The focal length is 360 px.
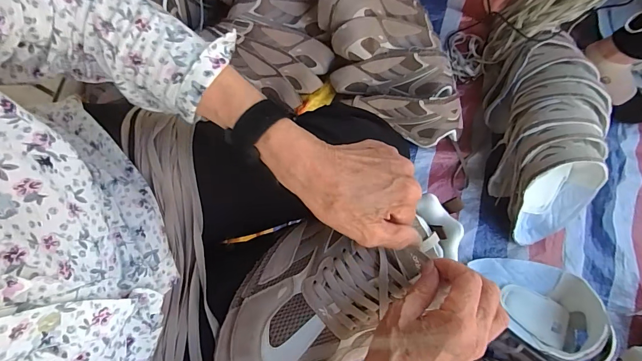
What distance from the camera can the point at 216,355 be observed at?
0.33m

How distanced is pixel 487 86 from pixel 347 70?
0.37m

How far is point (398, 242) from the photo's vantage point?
0.968 ft

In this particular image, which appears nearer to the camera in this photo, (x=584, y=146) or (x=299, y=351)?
(x=299, y=351)

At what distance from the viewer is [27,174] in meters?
0.23

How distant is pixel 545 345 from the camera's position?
717 millimetres

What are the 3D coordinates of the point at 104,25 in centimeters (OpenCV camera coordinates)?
(-15.3, -10.9, 25.0)

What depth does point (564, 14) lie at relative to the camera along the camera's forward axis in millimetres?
725

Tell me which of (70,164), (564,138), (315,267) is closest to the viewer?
(70,164)

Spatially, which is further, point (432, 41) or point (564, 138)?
point (432, 41)

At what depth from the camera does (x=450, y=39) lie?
35.21 inches

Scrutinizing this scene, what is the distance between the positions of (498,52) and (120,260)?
0.88 m

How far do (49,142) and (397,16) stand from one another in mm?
658

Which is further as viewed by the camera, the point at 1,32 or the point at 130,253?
the point at 130,253

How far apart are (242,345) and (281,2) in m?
0.67

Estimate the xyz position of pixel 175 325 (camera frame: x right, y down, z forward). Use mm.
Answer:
(-141, 140, 343)

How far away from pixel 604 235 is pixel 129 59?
1.00m

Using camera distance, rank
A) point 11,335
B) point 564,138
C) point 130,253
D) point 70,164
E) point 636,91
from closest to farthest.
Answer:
1. point 11,335
2. point 70,164
3. point 130,253
4. point 564,138
5. point 636,91

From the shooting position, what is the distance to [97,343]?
244mm

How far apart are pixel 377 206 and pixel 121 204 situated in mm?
230

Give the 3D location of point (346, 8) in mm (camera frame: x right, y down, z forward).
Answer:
(49, -323, 667)

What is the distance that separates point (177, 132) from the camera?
0.38 meters

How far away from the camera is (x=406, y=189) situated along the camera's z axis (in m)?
0.28
